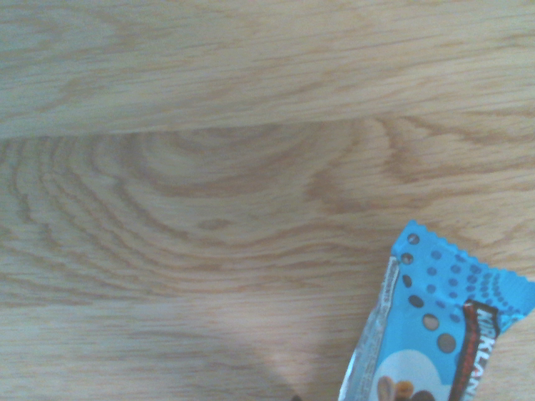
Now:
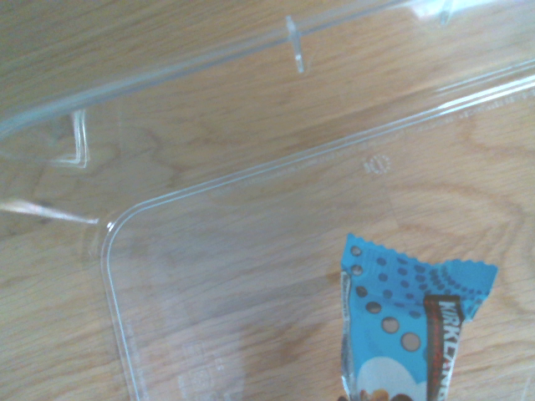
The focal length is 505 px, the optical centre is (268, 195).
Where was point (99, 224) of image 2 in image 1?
out of view
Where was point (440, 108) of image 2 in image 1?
out of view
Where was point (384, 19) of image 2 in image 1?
out of view
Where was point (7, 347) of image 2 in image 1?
out of view
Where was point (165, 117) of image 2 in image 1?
out of view
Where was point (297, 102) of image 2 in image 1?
out of view
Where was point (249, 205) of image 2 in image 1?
out of view
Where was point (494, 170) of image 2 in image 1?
out of view
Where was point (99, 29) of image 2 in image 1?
out of view
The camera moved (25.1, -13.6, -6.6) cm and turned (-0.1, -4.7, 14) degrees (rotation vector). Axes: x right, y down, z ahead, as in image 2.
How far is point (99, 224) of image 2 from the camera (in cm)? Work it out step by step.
In image 1: out of view, so can't triangulate
Depth ≈ 21.2 cm
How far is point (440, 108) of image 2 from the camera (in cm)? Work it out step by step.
In image 1: out of view, so can't triangulate
Depth ≈ 20.0 cm
